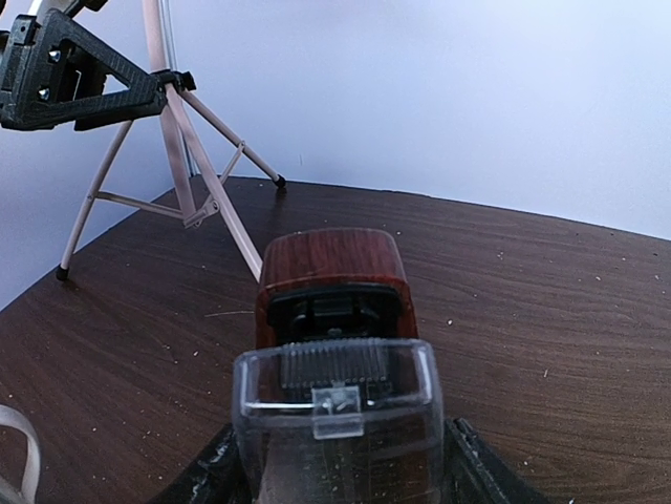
Which one is more distant from the lens: pixel (276,19) or pixel (189,288)?
Answer:
pixel (276,19)
Nearer to camera: pixel (329,359), or pixel (277,194)?
Answer:
pixel (329,359)
If I'm looking through this camera, how far away is pixel (463,77), in inches? A rough figure will do. Digits only.
Answer:
19
Is pixel (578,456) nearer than 20 inches to the camera or not?
Answer:
yes
Along the viewing direction, how far away is pixel (355,63), in inches? A rough figure will do. Digits only.
Answer:
21
What's the length of the vector from pixel (277,194) to pixel (276,19), in inches? A rough figure will do. Digits only.
Answer:
13
